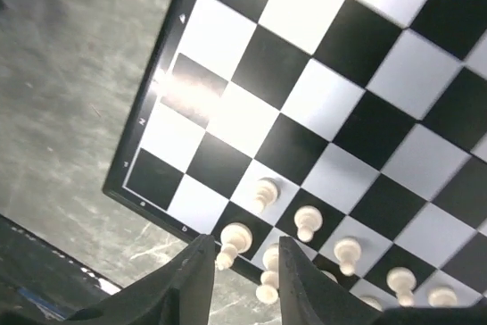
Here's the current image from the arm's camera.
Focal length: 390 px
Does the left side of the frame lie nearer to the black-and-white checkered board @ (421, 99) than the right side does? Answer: No
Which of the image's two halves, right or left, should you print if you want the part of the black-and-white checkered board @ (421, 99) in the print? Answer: Right
